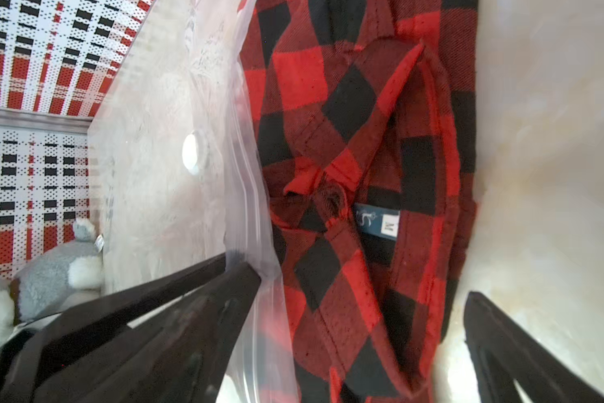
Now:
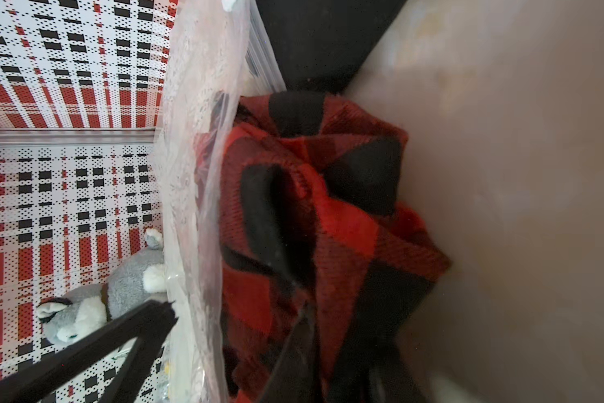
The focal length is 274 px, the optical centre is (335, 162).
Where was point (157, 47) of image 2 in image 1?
[120, 26]
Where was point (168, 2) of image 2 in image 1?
out of view
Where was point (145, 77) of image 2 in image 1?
[95, 57]
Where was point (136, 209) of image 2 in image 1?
[55, 204]
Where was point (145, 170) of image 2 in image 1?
[71, 163]
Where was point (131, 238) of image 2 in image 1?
[46, 237]
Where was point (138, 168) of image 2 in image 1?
[63, 160]
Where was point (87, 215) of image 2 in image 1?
out of view
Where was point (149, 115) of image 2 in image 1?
[87, 103]
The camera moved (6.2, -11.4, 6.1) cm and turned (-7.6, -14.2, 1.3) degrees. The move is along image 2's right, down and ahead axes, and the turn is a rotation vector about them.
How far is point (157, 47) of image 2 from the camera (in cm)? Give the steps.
In image 1: (120, 26)
Lens distortion: small, but non-square pixels can throw off triangulation
Depth by eye ≈ 57.0 cm
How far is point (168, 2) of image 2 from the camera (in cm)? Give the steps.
In image 1: out of view, so can't triangulate
Depth by eye ≈ 48.0 cm
